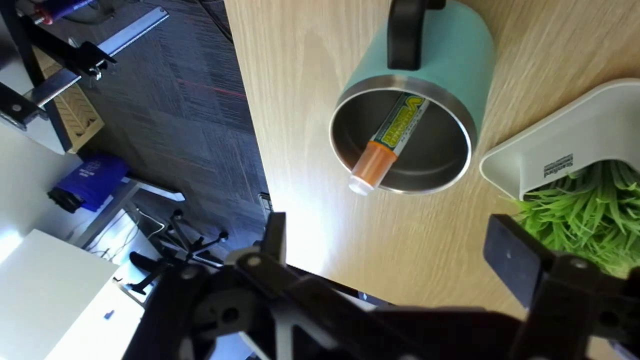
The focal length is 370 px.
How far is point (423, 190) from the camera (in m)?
0.248
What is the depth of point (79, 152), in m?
2.397
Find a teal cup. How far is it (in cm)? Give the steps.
Pixel: (427, 59)
Opposite edges: (353, 73), (483, 116)
Size in pixels = √((483 − 353)² + (116 − 73)²) = 137 px
Physical size ≈ 7.9 cm
Depth = focal length × physical size / size in pixels = 370 × 7.9 / 137 = 21.3 cm
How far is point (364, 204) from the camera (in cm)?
48.0
